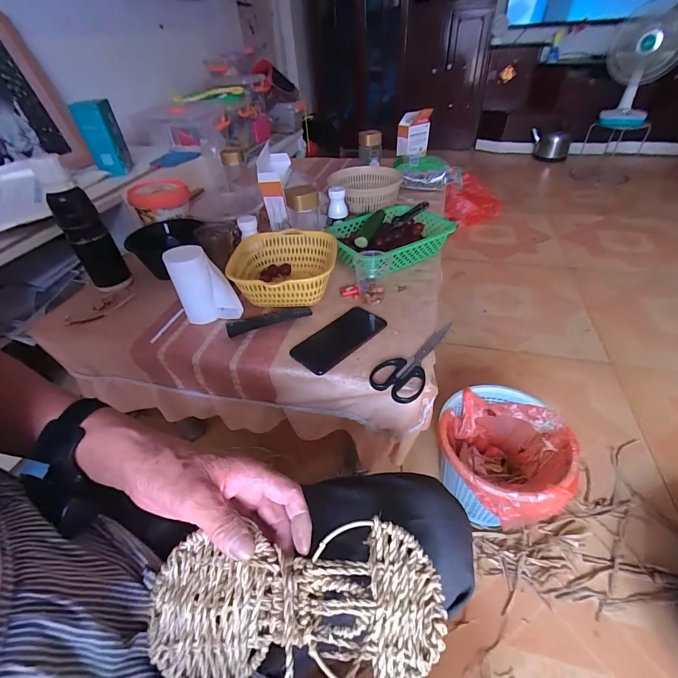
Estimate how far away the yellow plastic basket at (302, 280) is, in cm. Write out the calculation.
Edge pixels: (225, 268), (333, 268)
Actual size across the line of sight ≈ 21.2 cm
Size in the image = 333 - 225 = 108 px
Focal length ≈ 350 px
Depth = focal length · actual size / size in the image = 350 · 21.2 / 108 = 68.7 cm
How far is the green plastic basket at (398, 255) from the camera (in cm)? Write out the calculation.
Edge pixels: (337, 258), (455, 223)
Actual size across the line of sight ≈ 27.3 cm
Size in the image = √((455 - 337)² + (258 - 223)²) = 123 px
Depth = focal length · actual size / size in the image = 350 · 27.3 / 123 = 77.7 cm
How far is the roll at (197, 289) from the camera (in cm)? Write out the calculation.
Edge pixels: (183, 245), (216, 320)
Actual size across the line of sight ≈ 14.2 cm
Size in the image = √((216 - 183)² + (320 - 245)²) = 82 px
Depth = focal length · actual size / size in the image = 350 · 14.2 / 82 = 60.6 cm
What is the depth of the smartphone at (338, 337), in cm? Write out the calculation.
Edge pixels: (301, 365), (377, 315)
Actual size across the line of sight ≈ 15.1 cm
Size in the image = √((377 - 301)² + (365 - 315)²) = 91 px
Depth = focal length · actual size / size in the image = 350 · 15.1 / 91 = 58.1 cm
